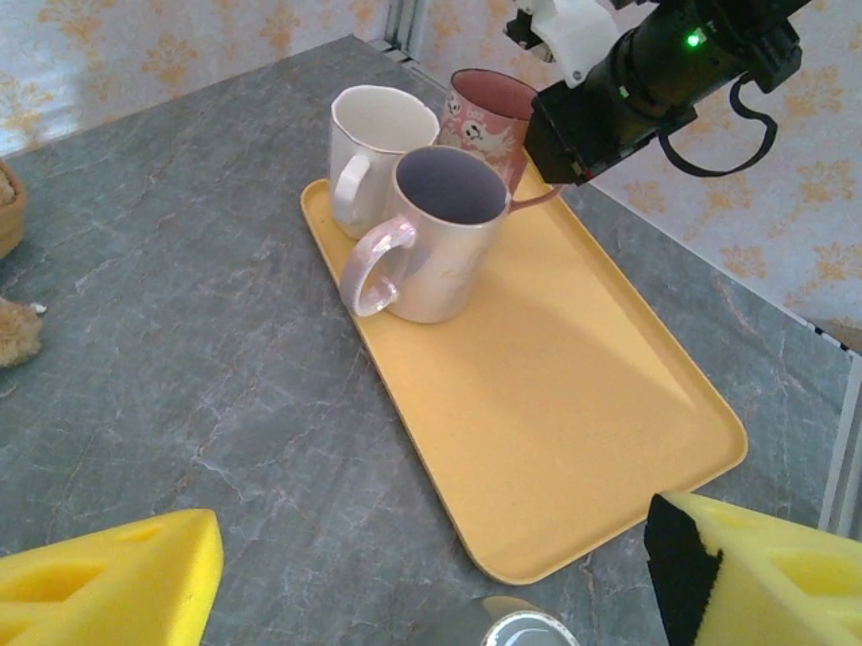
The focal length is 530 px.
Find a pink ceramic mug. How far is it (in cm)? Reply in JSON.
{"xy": [468, 127], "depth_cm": 41.5}
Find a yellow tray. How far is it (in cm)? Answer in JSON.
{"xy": [555, 407], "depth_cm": 42.1}
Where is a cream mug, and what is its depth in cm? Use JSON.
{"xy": [379, 124], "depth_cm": 42.4}
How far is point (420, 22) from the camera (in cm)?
72.9
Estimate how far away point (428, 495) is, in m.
0.359
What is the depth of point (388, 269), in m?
0.397
